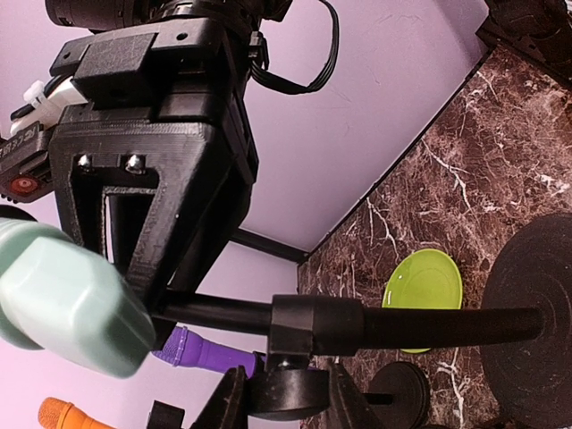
3D distance between the point at (368, 341) and the point at (195, 100): 3.7 in
far object the point at (195, 100) vs the point at (445, 119): The point at (445, 119)
measured depth of the point at (141, 265): 3.2 in
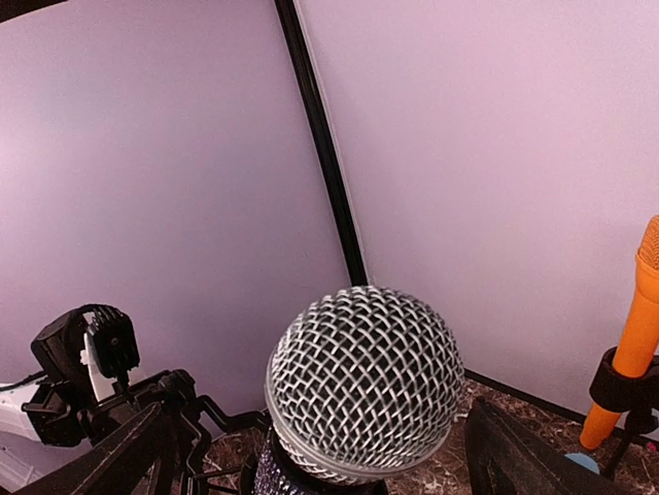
3D distance between the point at (354, 176) and the point at (218, 236): 12.5 in
far object the point at (463, 237) vs the point at (218, 236): The point at (218, 236)
measured depth of the point at (326, 137): 30.0 in
